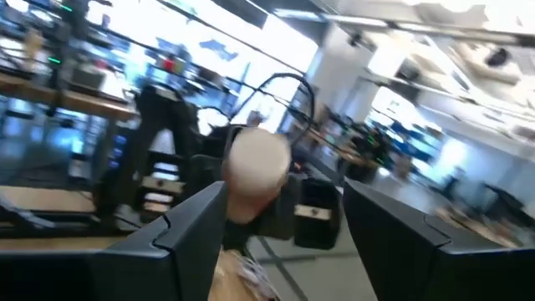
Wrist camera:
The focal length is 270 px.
TCP to the white cap seen at (x=259, y=158) along tool axis: 1.3 centimetres
required lateral move for the white cap seen at (x=259, y=158): left
vertical aim offset for the white cap seen at (x=259, y=158), gripper frame: 1.0 centimetres up
